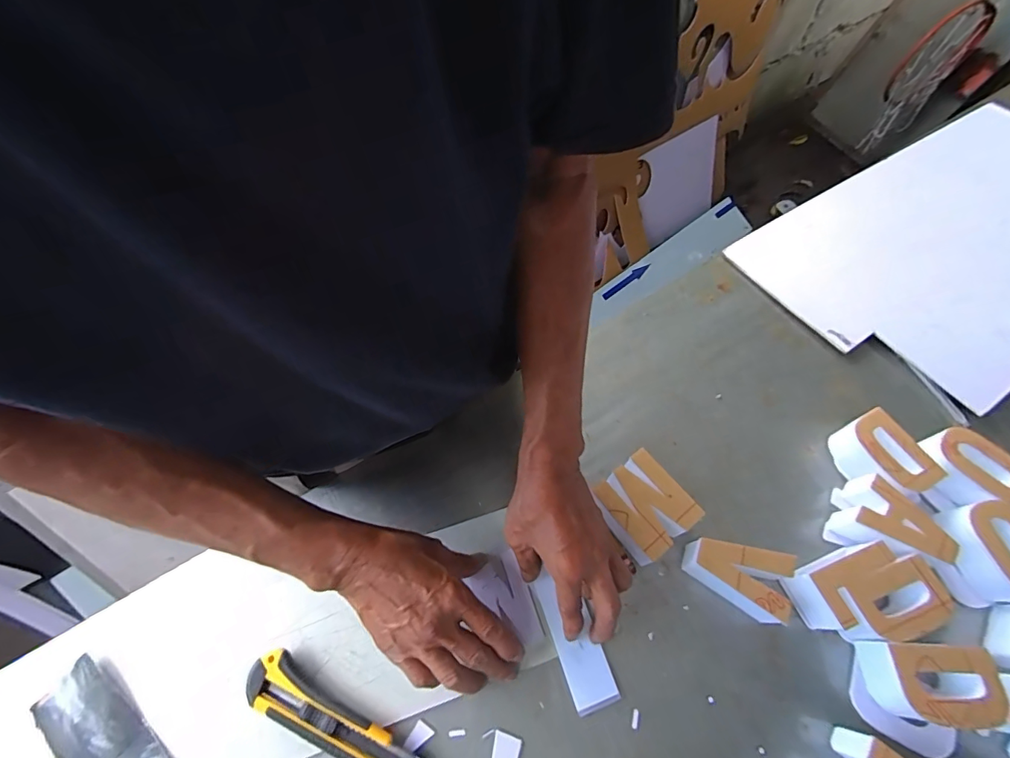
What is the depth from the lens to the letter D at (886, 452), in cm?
47.1
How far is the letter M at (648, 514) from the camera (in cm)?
44.5
